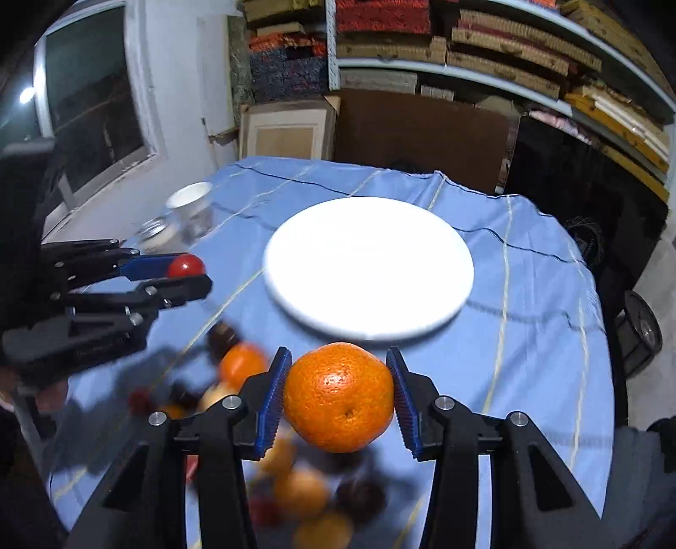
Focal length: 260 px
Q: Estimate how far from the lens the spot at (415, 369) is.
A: 241 millimeters
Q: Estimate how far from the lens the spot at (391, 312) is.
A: 264 millimeters
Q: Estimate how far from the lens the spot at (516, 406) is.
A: 195 millimeters
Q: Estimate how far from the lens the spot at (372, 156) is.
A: 1197 millimeters
